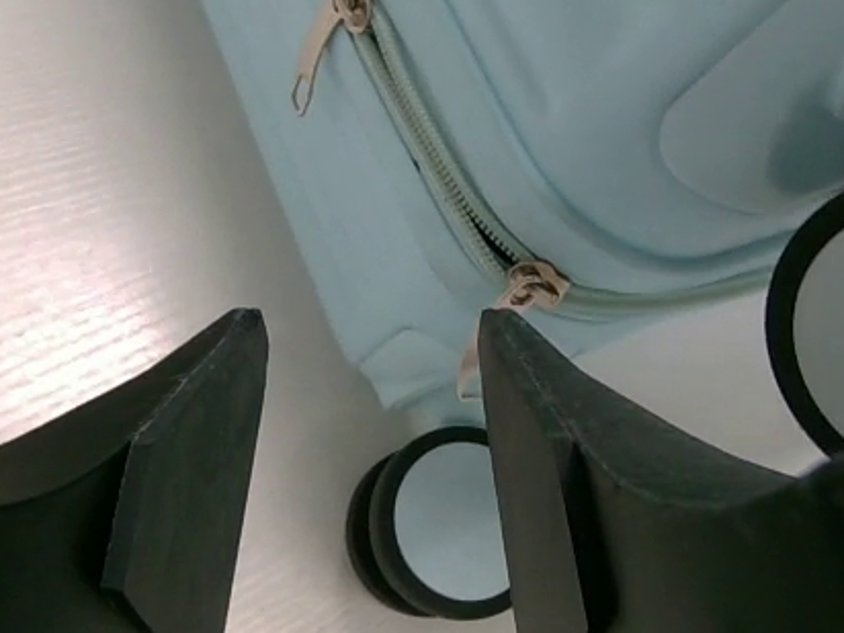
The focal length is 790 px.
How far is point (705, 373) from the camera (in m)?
0.351
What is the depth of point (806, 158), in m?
0.144
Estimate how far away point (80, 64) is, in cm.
30.3
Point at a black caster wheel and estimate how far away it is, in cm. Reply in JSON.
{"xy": [437, 519], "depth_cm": 25.6}
